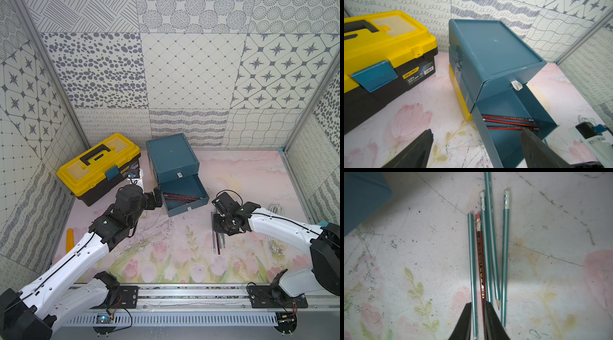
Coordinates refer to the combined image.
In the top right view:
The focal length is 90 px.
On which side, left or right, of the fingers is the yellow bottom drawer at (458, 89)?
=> Left.
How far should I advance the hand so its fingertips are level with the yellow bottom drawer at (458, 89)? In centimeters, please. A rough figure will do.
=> 20 centimeters.
